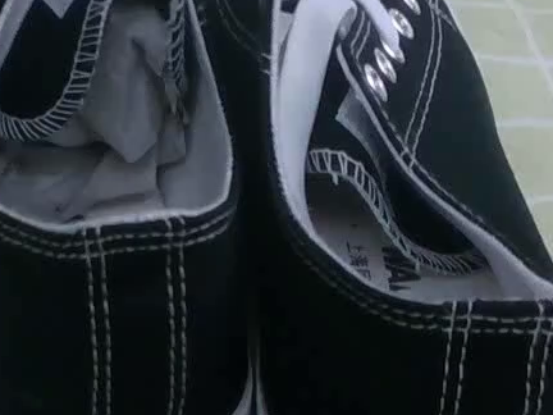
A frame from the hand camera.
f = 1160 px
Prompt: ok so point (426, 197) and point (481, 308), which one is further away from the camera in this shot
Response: point (426, 197)

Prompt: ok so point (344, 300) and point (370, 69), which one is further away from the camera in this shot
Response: point (370, 69)

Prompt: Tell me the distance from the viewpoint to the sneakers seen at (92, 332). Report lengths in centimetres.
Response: about 21.3 centimeters

